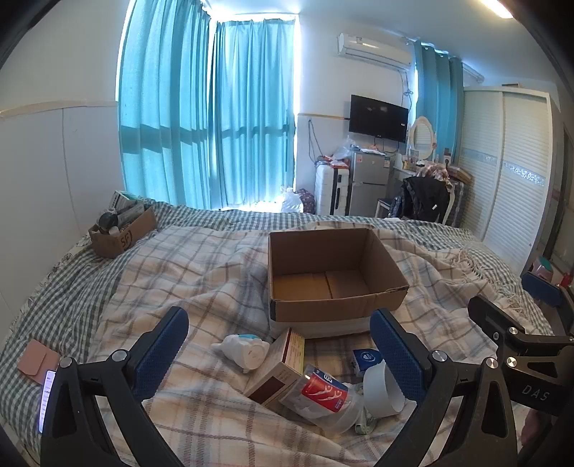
> The smaller full cardboard box @ (125, 233) vs the surface at (218, 107), which is nearer the lens?
A) the surface at (218, 107)
B) the smaller full cardboard box @ (125, 233)
B
> Could you estimate how far the brown carton @ (280, 370) is from the camera?
A) 40.4 centimetres
B) 20.8 centimetres
C) 78.6 centimetres
B
> Camera distance of the blue tissue pack @ (364, 361)?
A) 28.0 centimetres
B) 64.2 centimetres
C) 97.4 centimetres
D) 42.4 centimetres
A
> Need to know if the red label @ (323, 395) is further from the camera than the surface at (117, 225).
A) Yes
B) No
B
> Which one is more in the foreground, the surface at (281, 186) or the surface at (202, 299)?
A) the surface at (281, 186)
B) the surface at (202, 299)
B
> Give me the direct distance from the red label @ (323, 395) to the blue tissue pack @ (364, 361).
A) 22.4 centimetres
B) 11.8 centimetres
B
> What is the depth value of the surface at (342, 133)?
A) 454.4 centimetres
B) 211.7 centimetres
C) 98.6 centimetres
D) 975.2 centimetres
B
